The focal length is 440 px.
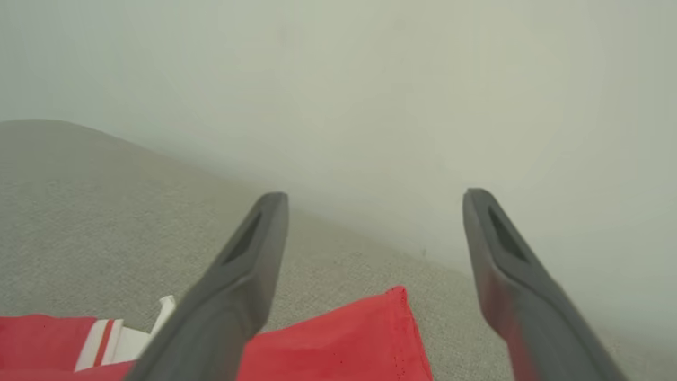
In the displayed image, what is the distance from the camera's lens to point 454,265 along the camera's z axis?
0.56 meters

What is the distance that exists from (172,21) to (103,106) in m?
0.24

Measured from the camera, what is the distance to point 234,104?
0.66 m

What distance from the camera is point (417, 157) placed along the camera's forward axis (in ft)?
1.75

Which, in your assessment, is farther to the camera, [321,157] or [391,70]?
[321,157]

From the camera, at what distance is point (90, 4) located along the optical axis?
0.74 metres

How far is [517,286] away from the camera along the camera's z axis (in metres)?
0.08

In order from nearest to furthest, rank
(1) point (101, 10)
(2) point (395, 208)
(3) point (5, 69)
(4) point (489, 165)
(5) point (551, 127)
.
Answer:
(5) point (551, 127) → (4) point (489, 165) → (2) point (395, 208) → (1) point (101, 10) → (3) point (5, 69)

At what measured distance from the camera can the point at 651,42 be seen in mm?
365

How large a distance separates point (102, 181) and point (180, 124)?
28.2 cm

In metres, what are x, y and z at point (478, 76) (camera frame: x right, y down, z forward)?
(0.153, -0.124, 0.461)

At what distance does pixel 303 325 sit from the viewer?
28.9 cm

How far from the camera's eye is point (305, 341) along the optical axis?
274 mm

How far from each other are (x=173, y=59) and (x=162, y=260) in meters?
0.43

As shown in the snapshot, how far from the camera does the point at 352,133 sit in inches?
22.42

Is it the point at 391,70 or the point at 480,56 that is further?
the point at 391,70

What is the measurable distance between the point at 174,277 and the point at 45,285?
8.3cm

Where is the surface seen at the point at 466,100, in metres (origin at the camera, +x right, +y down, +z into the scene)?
(0.145, -0.102, 0.477)

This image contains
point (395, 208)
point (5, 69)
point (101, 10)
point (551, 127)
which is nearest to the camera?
point (551, 127)

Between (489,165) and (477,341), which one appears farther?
(489,165)

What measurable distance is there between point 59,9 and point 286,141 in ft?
1.59

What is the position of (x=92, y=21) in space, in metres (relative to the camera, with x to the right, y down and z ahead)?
(-0.394, -0.274, 0.748)

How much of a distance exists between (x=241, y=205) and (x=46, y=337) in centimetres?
20.1
